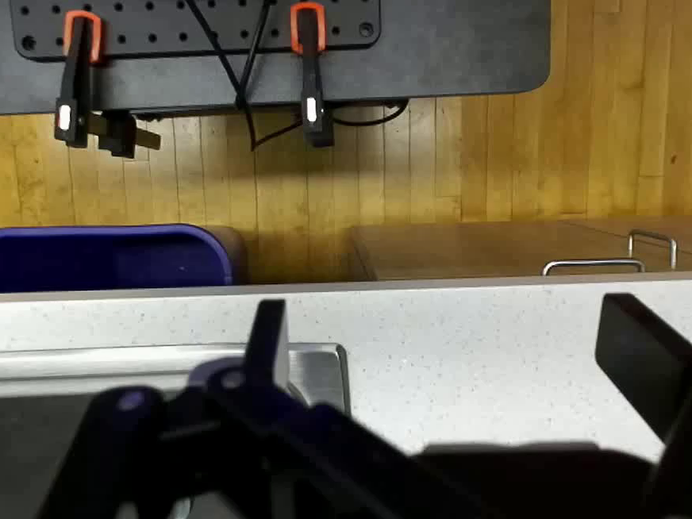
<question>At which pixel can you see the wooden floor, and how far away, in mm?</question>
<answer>column 678, row 117, 1325mm</answer>
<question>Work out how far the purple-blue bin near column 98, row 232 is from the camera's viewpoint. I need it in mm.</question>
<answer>Around 815mm</answer>
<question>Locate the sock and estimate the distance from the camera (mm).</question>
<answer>No sock visible</answer>
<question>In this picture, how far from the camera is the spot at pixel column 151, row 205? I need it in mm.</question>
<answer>Around 1306mm</answer>
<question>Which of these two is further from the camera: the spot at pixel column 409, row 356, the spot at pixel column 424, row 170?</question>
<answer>The spot at pixel column 424, row 170</answer>
